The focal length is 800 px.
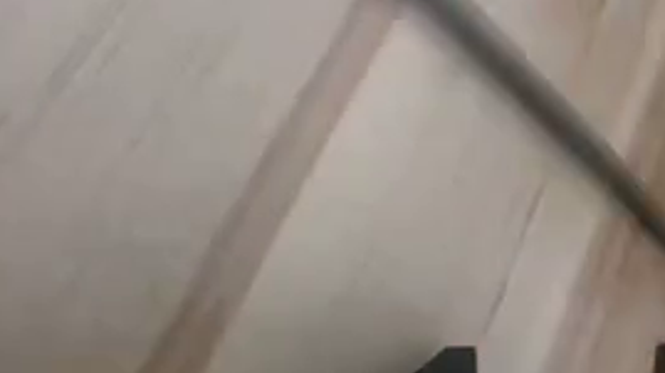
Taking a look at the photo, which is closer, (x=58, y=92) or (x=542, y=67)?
(x=58, y=92)

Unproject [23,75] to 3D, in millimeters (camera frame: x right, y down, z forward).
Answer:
(-30, -11, 89)

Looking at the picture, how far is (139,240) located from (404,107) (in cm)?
4.0

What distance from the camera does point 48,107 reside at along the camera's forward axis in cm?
9.0

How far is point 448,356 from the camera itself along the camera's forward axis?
0.315 ft

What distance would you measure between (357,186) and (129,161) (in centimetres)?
3.0

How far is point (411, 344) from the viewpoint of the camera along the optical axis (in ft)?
0.37

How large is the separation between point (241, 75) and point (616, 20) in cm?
7.3

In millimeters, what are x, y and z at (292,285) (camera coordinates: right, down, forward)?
(-4, 13, 103)

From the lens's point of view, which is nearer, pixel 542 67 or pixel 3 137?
pixel 3 137

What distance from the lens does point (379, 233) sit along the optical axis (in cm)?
11.1

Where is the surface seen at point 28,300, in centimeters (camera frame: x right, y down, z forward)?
(-3.0, 1.2, 8.8)

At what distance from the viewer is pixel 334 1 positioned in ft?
0.35

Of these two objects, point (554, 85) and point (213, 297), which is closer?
point (213, 297)

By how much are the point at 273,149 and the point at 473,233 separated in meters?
0.03

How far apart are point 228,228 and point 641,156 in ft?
0.26

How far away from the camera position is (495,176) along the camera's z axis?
0.400ft

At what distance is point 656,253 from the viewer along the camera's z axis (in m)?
0.14

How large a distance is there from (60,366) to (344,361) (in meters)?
0.04

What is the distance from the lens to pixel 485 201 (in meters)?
0.12

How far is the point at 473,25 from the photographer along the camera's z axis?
120 millimetres
